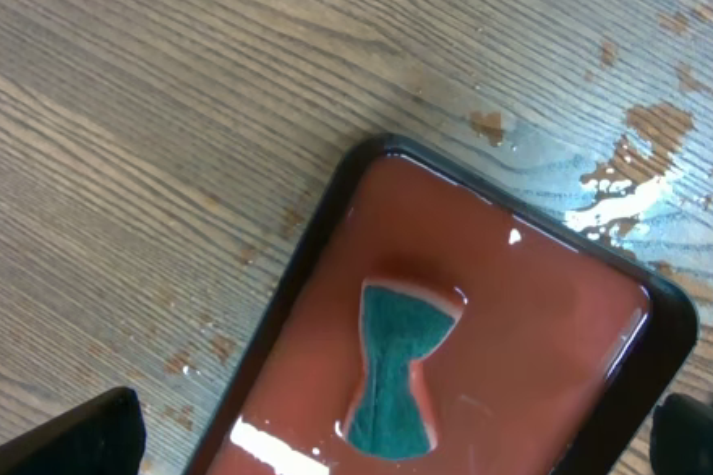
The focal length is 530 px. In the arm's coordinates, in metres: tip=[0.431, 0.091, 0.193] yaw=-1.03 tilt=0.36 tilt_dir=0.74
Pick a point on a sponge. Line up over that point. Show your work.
Sponge: at (409, 312)
Where the gripper would land: (424, 258)
Offset right in the image ~ -0.007 m
Offset up in the image ~ -0.023 m
Image right, in the arm's axes = (cos(yaw), sin(yaw)) = (cos(-1.03), sin(-1.03)) = (0.515, -0.857)
Image up, in the arm's axes = (-sin(yaw), cos(yaw)) = (0.857, 0.515)
Move = offset right * image right + offset up * image up = -0.007 * (0.515, -0.857) + (-0.023) * (0.857, 0.515) = (-0.023, -0.006) m
Target = tip + move = (0.431, 0.091) + (-0.023, -0.006) = (0.408, 0.085) m
Distance to move = sqrt((-0.023)**2 + (-0.006)**2) = 0.024 m
Already lined up (within 0.02 m)? 0.024 >= 0.02, so no
